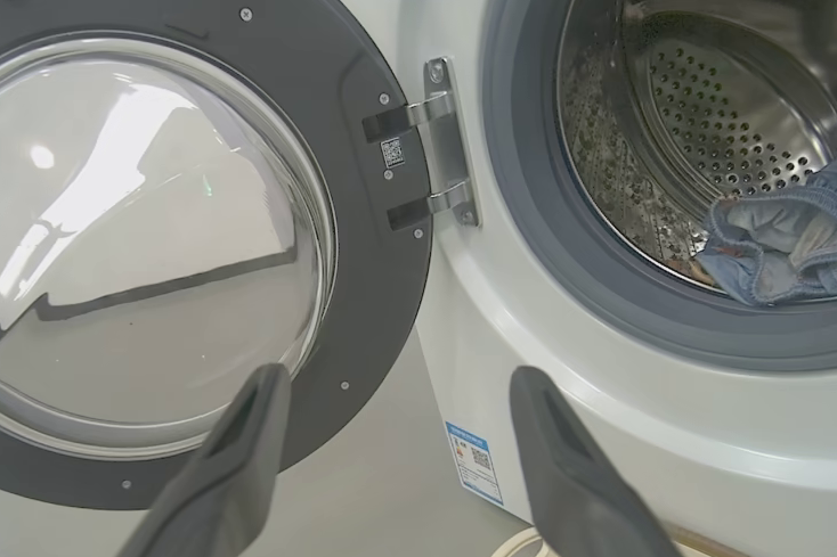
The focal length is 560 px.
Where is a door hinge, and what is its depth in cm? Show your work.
Location: (443, 142)
Endpoints: (424, 64), (451, 210)
Span in the image = √((451 - 424)² + (210 - 64)²) = 148 px
Physical span ≈ 11.8 cm
Distance from the camera = focal length · physical span / span in the image = 560 · 11.8 / 148 = 44.6 cm
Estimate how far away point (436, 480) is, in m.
0.787
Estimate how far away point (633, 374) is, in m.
0.451
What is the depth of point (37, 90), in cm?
34.0
